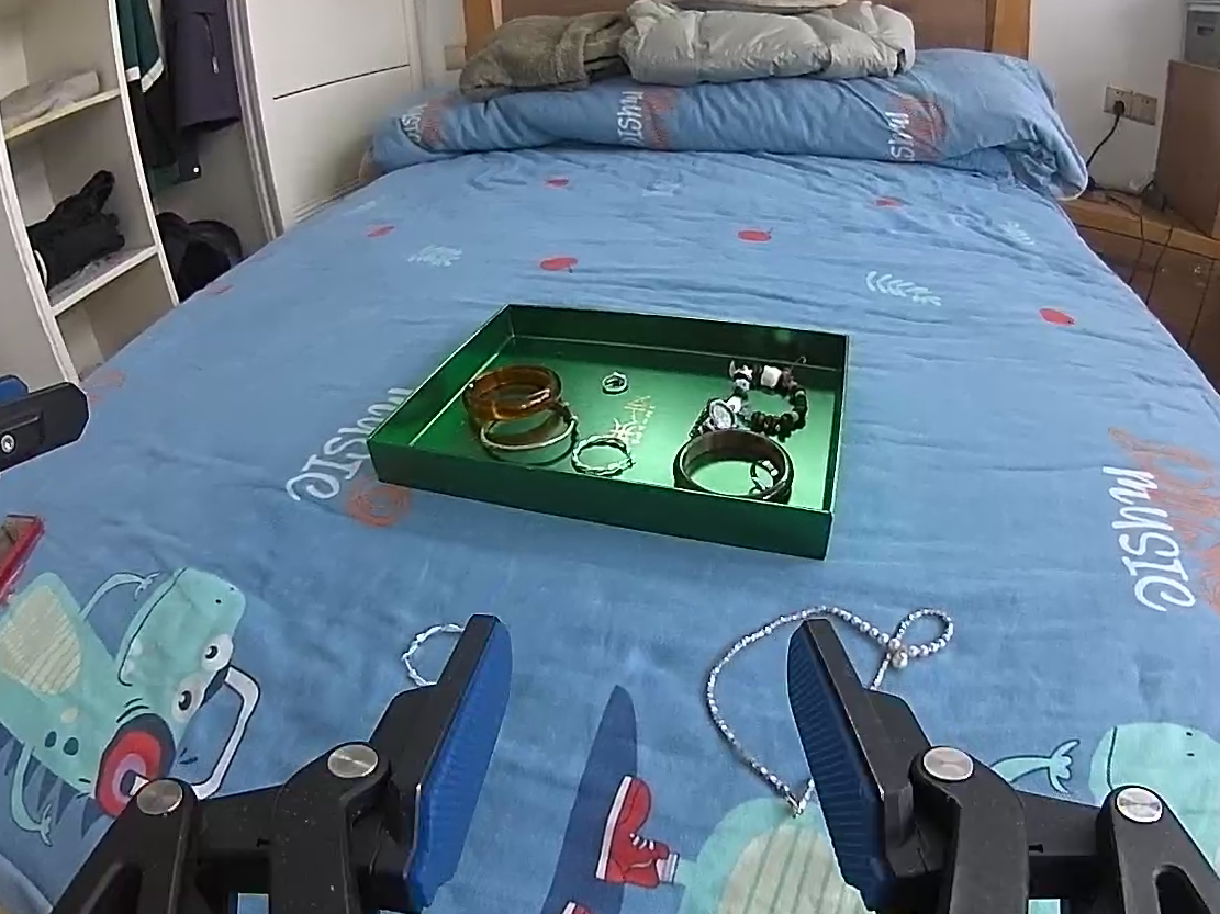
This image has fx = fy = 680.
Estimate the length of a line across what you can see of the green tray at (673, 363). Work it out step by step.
Actual span ≈ 31.0 cm
Edge pixels: (413, 394), (838, 447)
Span in pixels = √((838 - 413)² + (447 - 394)²) = 428 px
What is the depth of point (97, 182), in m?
1.03
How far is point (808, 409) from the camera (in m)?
0.49
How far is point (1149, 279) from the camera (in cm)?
124.9
